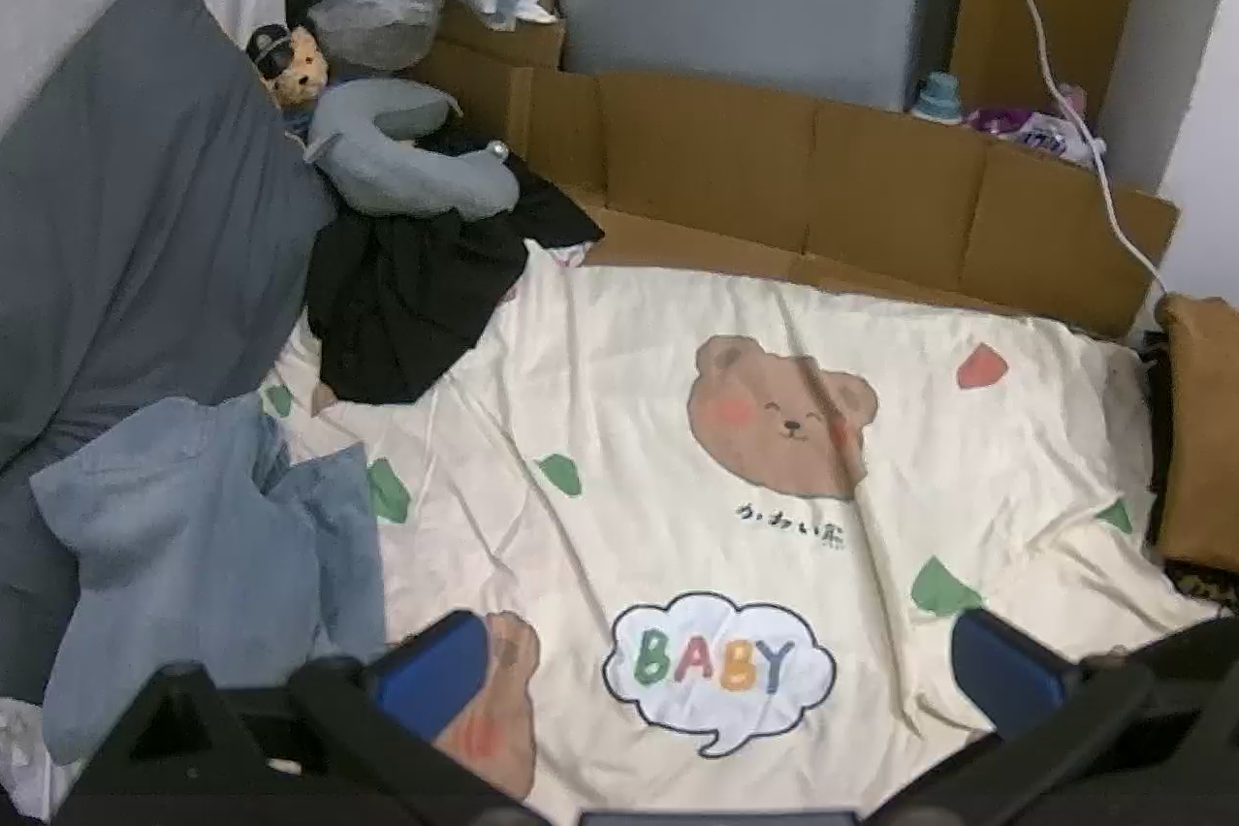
**If the grey neck pillow at (383, 176) is the target, which direction of camera turn would correct the aim, left or right?**
left

**To slide the grey neck pillow at (383, 176) away from the centre of the photo, which side of it should you push on, left or right?**
right

